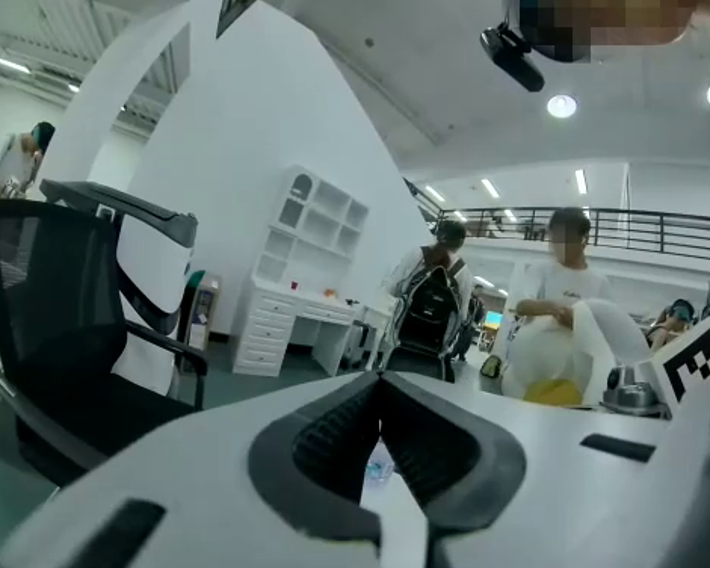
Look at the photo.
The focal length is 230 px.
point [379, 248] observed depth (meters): 2.93
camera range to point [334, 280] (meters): 2.56
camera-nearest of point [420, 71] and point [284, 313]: point [284, 313]
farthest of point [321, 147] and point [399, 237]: point [399, 237]
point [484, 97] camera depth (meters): 3.73
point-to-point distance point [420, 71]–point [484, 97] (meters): 1.62
